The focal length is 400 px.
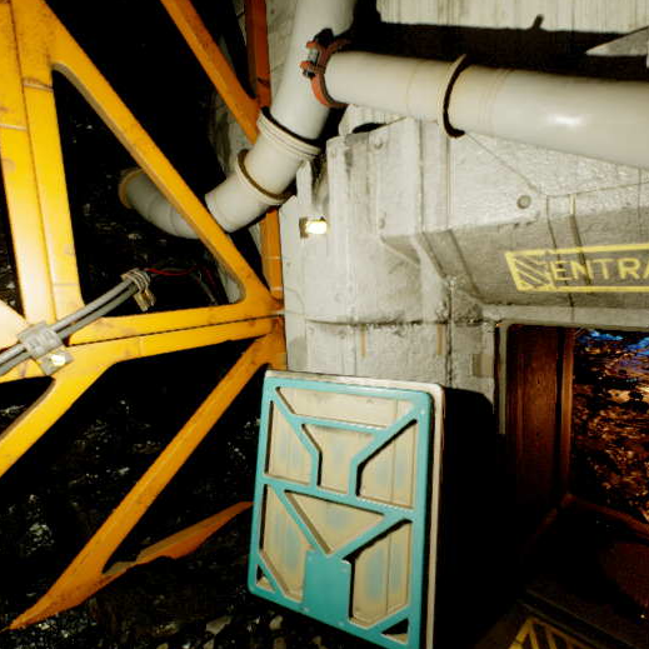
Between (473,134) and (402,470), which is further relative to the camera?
(402,470)

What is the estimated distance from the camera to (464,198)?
108 inches

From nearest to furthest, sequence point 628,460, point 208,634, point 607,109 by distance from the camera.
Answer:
point 607,109 → point 208,634 → point 628,460

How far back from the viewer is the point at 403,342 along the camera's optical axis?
3.46m

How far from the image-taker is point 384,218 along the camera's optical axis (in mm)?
3253

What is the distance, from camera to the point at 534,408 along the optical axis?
403cm

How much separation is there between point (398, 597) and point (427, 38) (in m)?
4.24

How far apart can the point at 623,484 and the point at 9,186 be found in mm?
6906

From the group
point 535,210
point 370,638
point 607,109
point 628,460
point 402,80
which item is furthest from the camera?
point 628,460

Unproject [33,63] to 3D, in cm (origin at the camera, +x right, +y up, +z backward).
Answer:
(-224, 201, -302)

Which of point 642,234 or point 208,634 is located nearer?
point 642,234

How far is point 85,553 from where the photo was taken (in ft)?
11.7

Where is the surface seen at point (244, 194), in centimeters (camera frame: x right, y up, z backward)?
(-77, 126, -384)

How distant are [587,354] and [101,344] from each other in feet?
40.0

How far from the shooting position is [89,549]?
3.58m

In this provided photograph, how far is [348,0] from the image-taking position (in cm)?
304

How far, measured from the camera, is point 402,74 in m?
2.63

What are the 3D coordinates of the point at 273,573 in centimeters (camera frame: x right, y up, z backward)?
(-44, -211, -339)

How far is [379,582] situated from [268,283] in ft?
10.4

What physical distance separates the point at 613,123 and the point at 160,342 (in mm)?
3683

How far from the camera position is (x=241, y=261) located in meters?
4.40

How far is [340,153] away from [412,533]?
3038mm

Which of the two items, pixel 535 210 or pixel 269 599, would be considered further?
pixel 269 599
